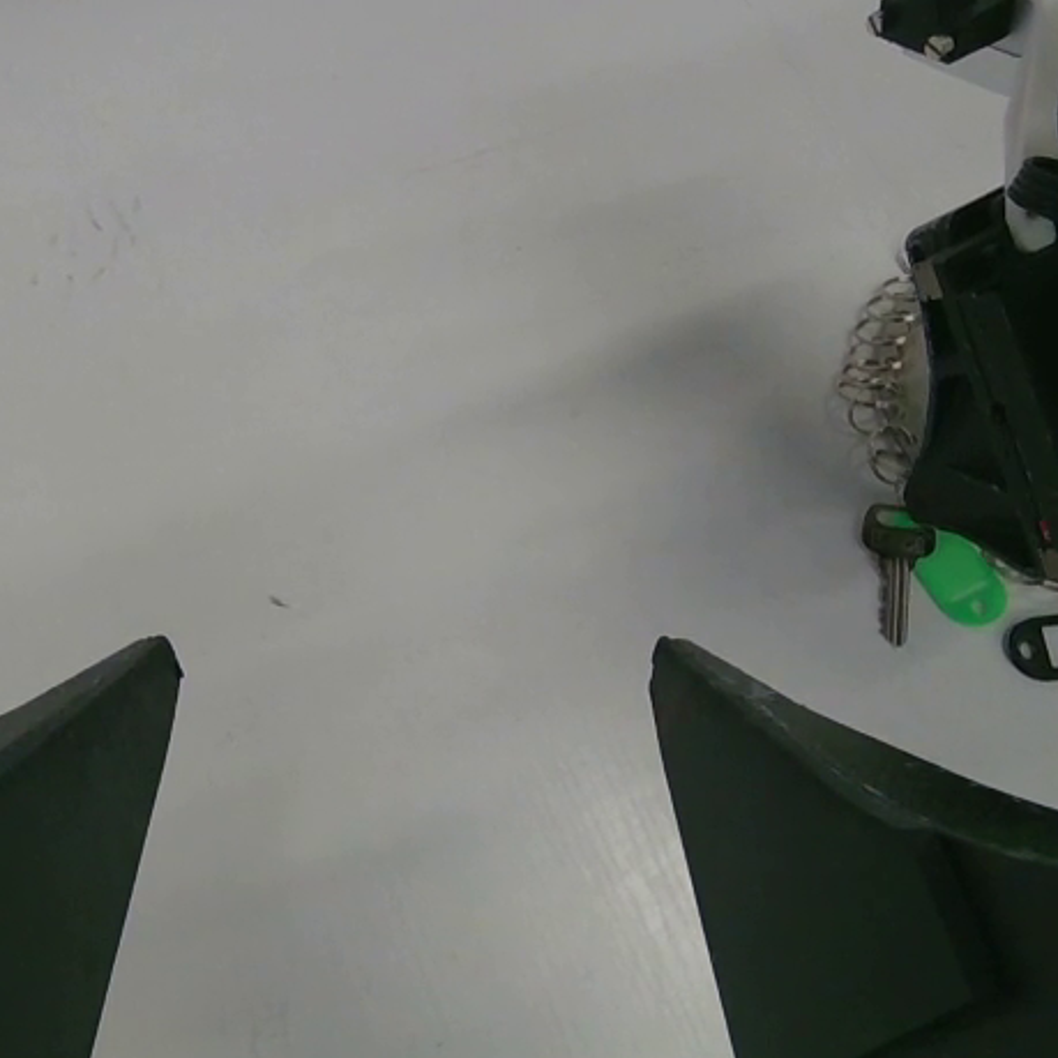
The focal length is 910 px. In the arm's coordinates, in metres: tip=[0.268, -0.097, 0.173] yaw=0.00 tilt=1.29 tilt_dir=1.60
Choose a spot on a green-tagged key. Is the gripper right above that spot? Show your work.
Green-tagged key: at (960, 579)
Going straight down, the gripper lands at: (455, 799)
Offset right in the picture ~ 0.173 m
Offset up in the picture ~ 0.069 m
Picture right, in the arm's axes = (cos(yaw), sin(yaw)) = (cos(0.00), sin(0.00)) = (1.000, 0.000)
Picture up, in the arm's axes = (-sin(yaw), cos(yaw)) = (0.000, 1.000)
Move = offset right * picture right + offset up * picture up = 0.173 * (1.000, 0.000) + 0.069 * (0.000, 1.000) = (0.173, 0.069) m
Goal = tip + move = (0.268, -0.097) + (0.173, 0.069) = (0.441, -0.028) m
Length of the move = sqrt(0.173**2 + 0.069**2) = 0.186 m
Lined up (within 0.02 m)? 0.186 >= 0.02, so no
